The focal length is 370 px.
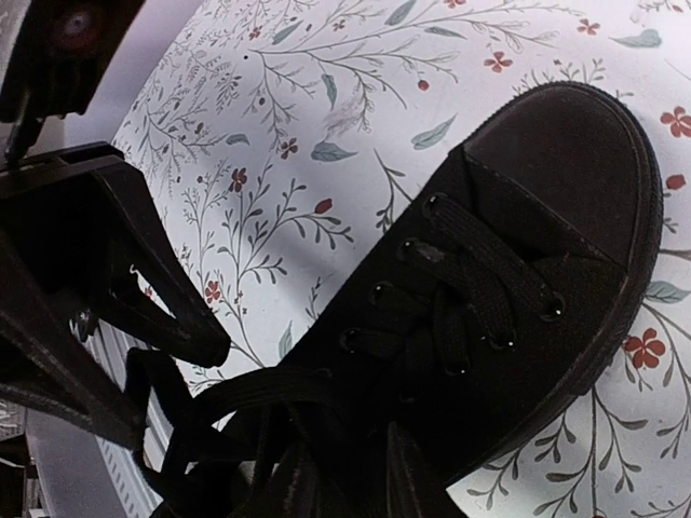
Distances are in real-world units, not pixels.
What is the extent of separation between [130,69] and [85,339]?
16.18 inches

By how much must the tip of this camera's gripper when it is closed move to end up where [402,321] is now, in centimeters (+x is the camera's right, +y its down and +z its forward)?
(1.4, -3.4, 0.9)

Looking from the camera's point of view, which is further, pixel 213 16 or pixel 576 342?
pixel 213 16

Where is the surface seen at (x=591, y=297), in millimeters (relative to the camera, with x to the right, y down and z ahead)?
(67, 11, 86)

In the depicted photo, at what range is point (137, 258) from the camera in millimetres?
109

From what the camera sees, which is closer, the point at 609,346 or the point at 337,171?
the point at 609,346

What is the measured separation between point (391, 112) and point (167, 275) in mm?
139

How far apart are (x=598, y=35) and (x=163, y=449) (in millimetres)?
377

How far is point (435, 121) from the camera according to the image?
0.555 ft

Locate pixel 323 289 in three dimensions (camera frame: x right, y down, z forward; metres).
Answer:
(-0.012, 0.016, 0.182)

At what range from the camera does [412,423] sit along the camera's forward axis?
105mm

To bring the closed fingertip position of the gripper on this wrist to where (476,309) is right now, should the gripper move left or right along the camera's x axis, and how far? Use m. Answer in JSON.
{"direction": "right", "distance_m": 0.034}

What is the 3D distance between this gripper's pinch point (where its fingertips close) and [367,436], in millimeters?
6

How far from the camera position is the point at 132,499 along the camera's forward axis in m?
0.236

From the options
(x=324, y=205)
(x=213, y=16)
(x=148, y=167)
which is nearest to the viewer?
(x=324, y=205)

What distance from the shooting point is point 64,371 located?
7.1 cm

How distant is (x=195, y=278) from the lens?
0.242 metres

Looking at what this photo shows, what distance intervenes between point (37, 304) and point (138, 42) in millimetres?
564

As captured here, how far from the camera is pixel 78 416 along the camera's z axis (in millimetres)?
81

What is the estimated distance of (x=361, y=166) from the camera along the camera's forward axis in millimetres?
187

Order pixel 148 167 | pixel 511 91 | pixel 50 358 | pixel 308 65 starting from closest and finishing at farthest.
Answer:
pixel 50 358 → pixel 511 91 → pixel 308 65 → pixel 148 167

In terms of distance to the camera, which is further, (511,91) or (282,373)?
(511,91)

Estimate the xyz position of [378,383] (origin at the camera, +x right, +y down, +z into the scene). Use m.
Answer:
(0.009, 0.035, 0.098)

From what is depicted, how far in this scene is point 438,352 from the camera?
0.325 ft

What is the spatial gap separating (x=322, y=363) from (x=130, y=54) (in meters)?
0.585

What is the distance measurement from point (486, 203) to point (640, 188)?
0.048 metres

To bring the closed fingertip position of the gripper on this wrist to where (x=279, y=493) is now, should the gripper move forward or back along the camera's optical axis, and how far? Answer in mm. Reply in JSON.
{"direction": "back", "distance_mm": 30}
